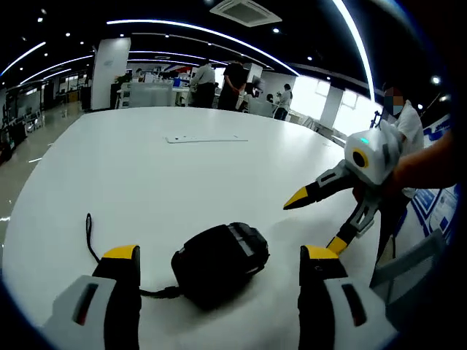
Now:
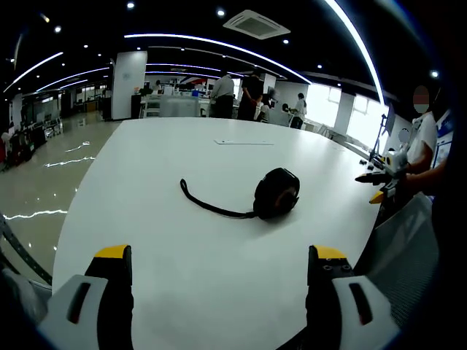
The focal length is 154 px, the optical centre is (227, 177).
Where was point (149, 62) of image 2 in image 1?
[133, 49]
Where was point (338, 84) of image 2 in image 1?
[328, 78]
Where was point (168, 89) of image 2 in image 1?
[149, 77]
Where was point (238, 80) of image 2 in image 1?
[223, 69]
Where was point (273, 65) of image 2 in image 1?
[261, 55]
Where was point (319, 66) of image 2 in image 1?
[310, 58]
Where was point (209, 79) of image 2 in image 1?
[194, 68]
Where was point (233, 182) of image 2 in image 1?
[161, 217]
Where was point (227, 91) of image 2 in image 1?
[209, 79]
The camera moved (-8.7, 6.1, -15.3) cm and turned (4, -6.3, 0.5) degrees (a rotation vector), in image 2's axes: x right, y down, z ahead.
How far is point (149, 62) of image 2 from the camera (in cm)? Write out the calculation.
Same point in image 1: (133, 49)
Lens distortion: too large to triangulate
Estimated depth: about 426.5 cm
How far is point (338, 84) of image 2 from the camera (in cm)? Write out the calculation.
Same point in image 1: (328, 78)
Lens distortion: too large to triangulate
Estimated depth: about 391.7 cm
